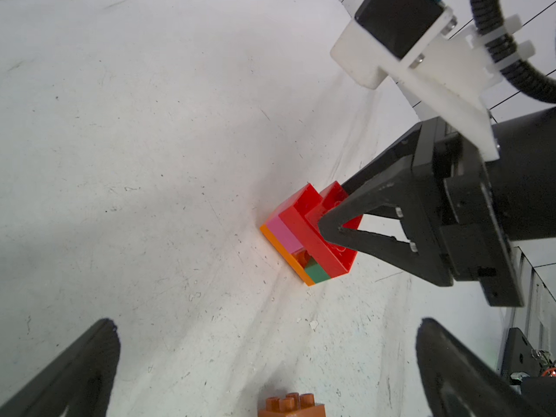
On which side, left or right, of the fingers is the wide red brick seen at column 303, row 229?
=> Right, that's it.
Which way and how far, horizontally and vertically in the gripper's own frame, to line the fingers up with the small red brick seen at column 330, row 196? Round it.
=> It's 5 centimetres right and 3 centimetres down in the gripper's frame.
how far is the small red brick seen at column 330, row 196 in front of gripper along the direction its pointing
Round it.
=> 12 centimetres from the fingertips.
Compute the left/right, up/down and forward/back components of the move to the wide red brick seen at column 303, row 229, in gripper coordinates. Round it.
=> Using the gripper's own axes, the move from the fingertips to the wide red brick seen at column 303, row 229 is 3 centimetres right, 5 centimetres down and 11 centimetres forward.
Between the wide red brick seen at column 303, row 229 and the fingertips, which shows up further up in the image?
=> The wide red brick seen at column 303, row 229 is further up in the image.
